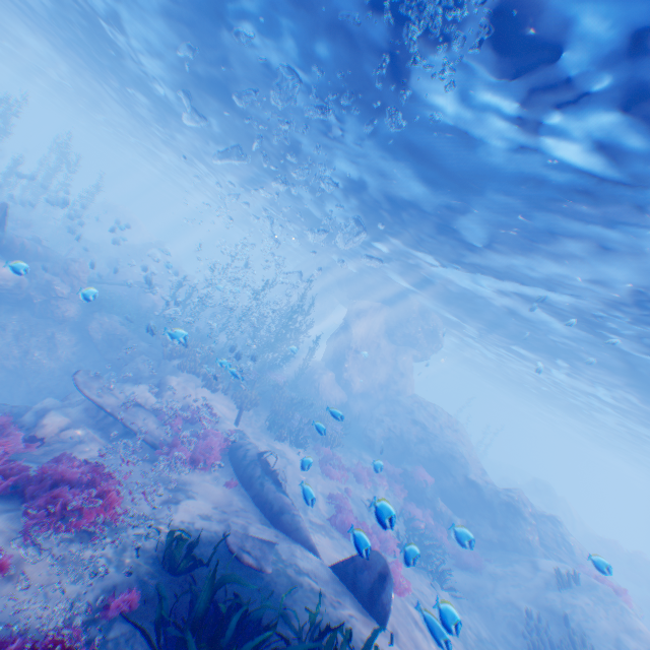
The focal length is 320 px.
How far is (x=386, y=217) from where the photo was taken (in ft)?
55.8

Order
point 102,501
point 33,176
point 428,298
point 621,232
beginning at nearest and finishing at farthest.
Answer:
1. point 102,501
2. point 621,232
3. point 33,176
4. point 428,298

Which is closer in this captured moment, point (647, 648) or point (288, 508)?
point (288, 508)

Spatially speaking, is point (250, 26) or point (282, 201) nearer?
point (250, 26)

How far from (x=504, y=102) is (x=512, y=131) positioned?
2.77ft

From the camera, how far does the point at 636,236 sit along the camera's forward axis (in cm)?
876

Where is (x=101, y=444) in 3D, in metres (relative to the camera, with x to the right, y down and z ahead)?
(-6.79, 3.62, 9.85)

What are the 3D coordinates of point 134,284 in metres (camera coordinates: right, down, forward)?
(-12.26, -2.58, 20.92)

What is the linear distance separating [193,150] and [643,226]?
29.0 meters

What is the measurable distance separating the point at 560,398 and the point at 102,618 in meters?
40.1

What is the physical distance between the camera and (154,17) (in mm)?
12352

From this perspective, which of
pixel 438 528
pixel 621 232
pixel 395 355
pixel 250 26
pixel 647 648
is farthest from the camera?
pixel 395 355

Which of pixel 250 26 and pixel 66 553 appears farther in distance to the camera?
pixel 250 26

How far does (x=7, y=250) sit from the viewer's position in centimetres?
1460

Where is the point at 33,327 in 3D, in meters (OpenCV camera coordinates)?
(-14.53, 0.13, 16.17)

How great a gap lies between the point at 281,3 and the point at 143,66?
13122mm

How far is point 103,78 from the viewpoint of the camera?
23.0 metres

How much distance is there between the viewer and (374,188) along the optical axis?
1480cm

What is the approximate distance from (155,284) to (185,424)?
42.0 ft

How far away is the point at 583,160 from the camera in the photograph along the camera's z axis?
763cm

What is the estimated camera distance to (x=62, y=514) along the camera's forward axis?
5.23 m

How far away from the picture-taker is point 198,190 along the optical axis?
145 feet

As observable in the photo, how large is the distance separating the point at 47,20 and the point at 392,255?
2474cm
